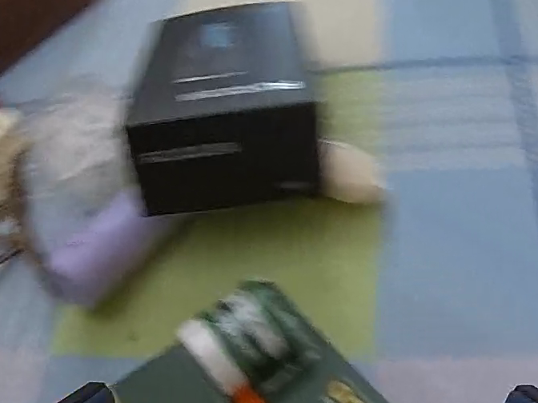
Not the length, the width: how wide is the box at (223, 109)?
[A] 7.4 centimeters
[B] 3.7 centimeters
[A]
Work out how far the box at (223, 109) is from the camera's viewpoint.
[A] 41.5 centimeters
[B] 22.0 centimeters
[B]
